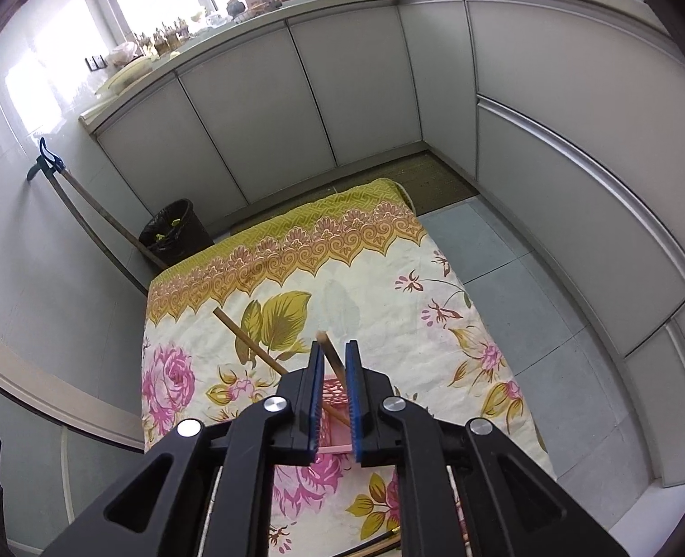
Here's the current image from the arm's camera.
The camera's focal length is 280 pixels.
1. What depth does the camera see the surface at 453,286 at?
about 39.3 centimeters
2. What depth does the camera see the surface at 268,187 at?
about 108.0 centimeters
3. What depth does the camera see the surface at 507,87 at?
about 47.6 centimeters
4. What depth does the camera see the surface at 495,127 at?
about 61.5 centimeters
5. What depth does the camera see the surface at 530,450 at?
about 22.6 centimeters
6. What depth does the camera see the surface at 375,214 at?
about 51.7 centimeters
